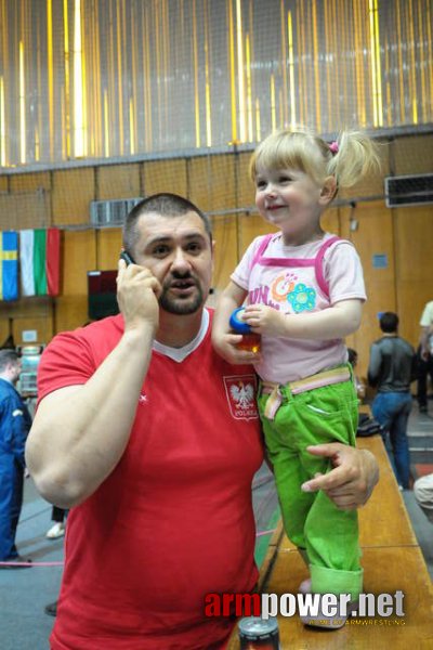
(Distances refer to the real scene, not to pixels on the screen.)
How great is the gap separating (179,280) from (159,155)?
35.0ft

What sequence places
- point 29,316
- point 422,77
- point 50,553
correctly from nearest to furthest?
1. point 50,553
2. point 422,77
3. point 29,316

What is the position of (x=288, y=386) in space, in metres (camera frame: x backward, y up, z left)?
(-1.44, -0.15, -0.18)

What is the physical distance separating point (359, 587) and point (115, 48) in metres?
11.3

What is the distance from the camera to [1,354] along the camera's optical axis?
5141 millimetres

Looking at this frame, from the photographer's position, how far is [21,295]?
12016mm

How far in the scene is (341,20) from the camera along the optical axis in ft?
32.8

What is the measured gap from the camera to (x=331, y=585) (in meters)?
1.30

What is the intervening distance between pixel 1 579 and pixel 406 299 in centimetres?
846

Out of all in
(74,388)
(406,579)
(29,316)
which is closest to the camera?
(74,388)

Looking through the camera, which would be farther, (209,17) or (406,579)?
(209,17)

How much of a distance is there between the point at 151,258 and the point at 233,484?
60 cm

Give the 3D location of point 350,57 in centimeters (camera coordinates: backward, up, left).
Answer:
(-1009, 458, -229)

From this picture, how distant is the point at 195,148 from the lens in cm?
1134

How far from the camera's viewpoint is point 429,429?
7.42 meters

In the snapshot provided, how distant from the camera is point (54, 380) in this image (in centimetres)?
132

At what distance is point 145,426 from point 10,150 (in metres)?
12.0

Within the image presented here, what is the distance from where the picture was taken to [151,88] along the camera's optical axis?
10867mm

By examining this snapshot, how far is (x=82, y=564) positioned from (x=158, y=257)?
2.53 ft

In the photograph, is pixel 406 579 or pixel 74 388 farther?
pixel 406 579

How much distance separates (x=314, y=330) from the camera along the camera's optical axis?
137cm

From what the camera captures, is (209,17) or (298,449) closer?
(298,449)

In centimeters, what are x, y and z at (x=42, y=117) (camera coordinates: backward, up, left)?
(-1140, 402, 337)
